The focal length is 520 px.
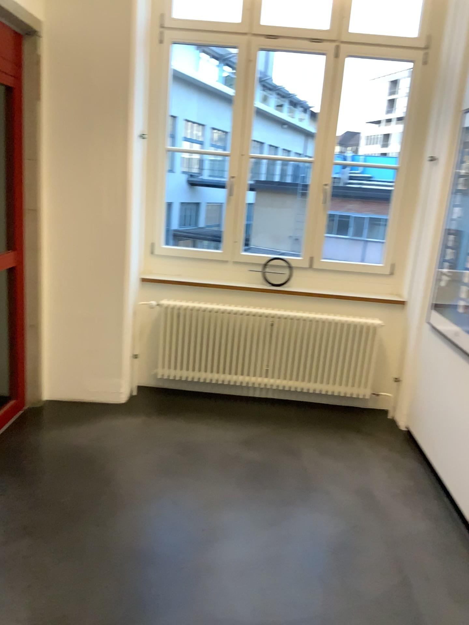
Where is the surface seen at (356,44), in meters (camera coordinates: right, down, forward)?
(0.86, -1.83, 3.63)

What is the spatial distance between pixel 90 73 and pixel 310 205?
1747mm

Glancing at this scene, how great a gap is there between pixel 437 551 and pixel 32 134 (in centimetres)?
323

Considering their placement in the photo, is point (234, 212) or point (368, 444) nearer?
point (368, 444)

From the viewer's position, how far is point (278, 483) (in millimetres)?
2916

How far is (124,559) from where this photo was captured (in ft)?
7.31

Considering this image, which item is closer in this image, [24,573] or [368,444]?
[24,573]

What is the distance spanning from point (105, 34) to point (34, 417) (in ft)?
8.14

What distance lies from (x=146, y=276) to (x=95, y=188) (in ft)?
2.68

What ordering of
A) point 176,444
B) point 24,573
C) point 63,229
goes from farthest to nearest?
point 63,229 → point 176,444 → point 24,573

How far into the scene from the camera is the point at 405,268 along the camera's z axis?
3807 millimetres

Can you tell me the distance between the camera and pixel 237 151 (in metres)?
3.87

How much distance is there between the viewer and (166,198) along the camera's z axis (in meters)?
3.99

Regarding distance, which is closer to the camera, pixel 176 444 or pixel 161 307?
pixel 176 444

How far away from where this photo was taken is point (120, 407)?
3.70 m

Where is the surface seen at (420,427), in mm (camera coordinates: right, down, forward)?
(1213, 791, 3383)

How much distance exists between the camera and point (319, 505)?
2738 mm

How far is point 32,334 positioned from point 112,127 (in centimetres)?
149

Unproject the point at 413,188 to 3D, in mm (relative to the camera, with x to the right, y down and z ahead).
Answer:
(1320, -867, 3832)

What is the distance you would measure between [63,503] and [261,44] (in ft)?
10.6

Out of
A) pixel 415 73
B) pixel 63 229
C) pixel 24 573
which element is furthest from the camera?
pixel 415 73

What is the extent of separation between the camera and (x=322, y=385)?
12.8 feet

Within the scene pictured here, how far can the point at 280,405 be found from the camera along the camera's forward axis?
3965mm
